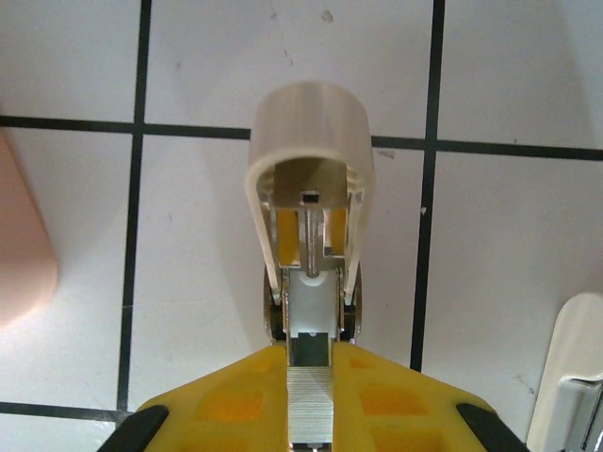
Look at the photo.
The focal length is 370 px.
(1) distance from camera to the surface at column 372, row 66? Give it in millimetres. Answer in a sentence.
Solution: In camera coordinates, the surface at column 372, row 66 has a depth of 125 millimetres.
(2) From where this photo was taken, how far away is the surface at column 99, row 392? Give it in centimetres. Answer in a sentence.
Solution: The surface at column 99, row 392 has a depth from the camera of 12.8 centimetres.
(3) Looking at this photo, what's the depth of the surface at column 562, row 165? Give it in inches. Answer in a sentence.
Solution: Measured from the camera, the surface at column 562, row 165 is 4.9 inches away.
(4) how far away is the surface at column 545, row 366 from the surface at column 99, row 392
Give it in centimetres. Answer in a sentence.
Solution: A string stretched from the surface at column 99, row 392 to the surface at column 545, row 366 would measure 15.2 centimetres.
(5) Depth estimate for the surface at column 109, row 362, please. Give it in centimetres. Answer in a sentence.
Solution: The distance between the lens and the surface at column 109, row 362 is 12.8 centimetres.
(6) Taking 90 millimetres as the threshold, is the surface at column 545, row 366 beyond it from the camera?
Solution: Yes.
